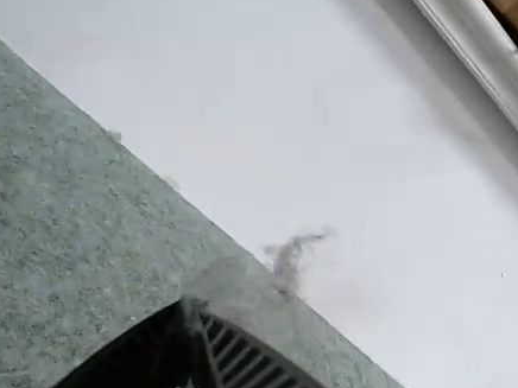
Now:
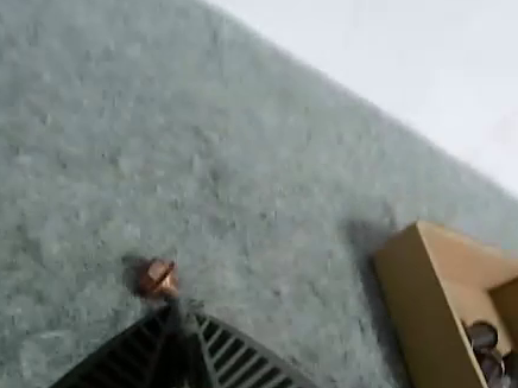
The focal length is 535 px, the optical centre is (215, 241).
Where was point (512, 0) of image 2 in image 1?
[493, 292]
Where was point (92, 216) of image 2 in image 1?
out of view
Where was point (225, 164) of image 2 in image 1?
hidden
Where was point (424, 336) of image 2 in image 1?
out of view
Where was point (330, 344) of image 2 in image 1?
out of view
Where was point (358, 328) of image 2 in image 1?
out of view
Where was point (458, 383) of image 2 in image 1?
out of view
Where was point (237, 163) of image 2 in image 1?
hidden
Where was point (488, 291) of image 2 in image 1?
out of view
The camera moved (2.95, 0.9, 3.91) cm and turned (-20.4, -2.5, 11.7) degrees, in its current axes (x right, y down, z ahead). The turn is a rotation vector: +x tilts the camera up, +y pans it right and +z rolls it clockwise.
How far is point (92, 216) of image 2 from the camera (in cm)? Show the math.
In image 1: out of view, so can't triangulate
Depth by eye ≈ 23.5 cm
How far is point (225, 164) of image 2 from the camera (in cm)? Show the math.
In image 1: hidden, so can't triangulate
Depth by eye ≈ 31.2 cm
